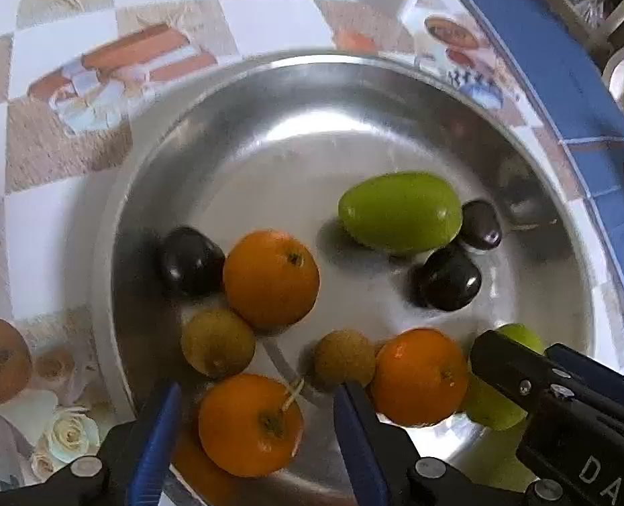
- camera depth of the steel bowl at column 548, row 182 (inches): 8.0
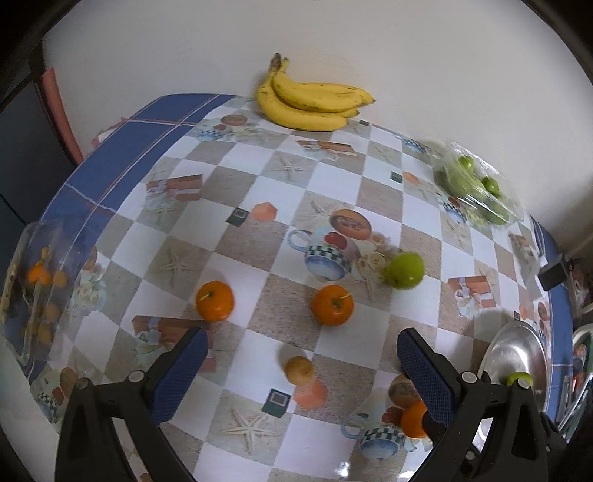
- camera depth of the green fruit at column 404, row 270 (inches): 8.4
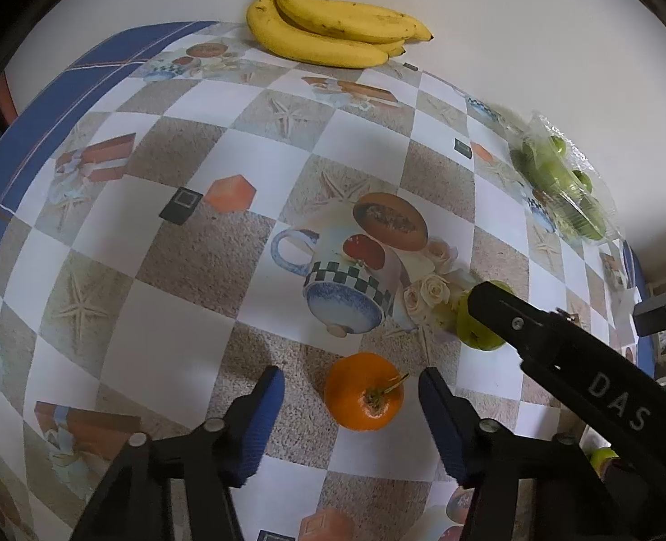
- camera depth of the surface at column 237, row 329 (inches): 5.2
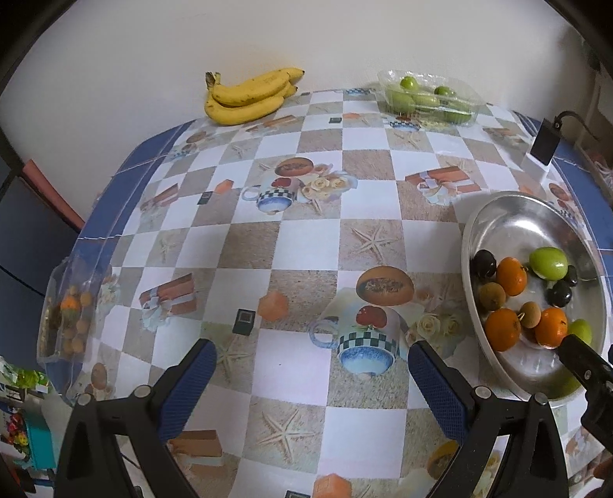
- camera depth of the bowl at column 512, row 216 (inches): 8.0
